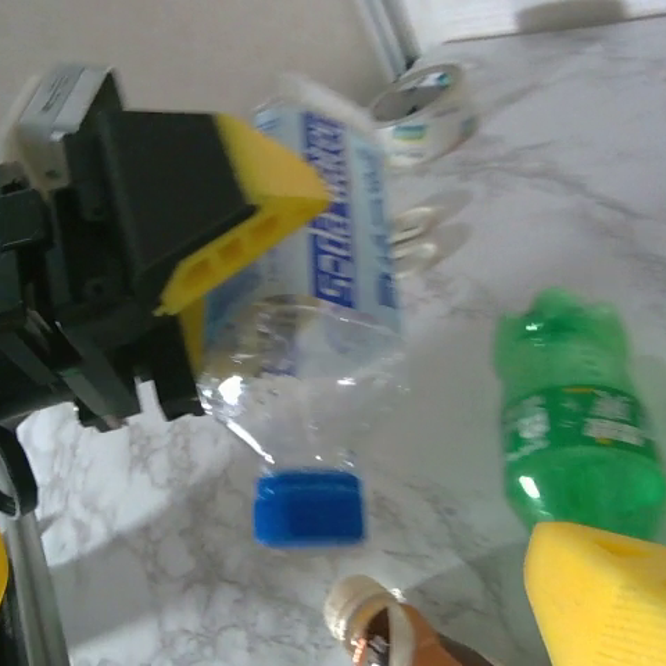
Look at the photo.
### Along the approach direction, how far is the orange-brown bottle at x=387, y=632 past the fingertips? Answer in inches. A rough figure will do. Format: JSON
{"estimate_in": 3}

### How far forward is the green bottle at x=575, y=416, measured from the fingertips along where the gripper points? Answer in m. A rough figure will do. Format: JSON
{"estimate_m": 0.12}

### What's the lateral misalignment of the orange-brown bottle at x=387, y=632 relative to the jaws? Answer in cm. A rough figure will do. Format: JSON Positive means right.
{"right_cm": 5}

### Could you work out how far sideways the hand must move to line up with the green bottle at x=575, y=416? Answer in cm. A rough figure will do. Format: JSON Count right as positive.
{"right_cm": 13}

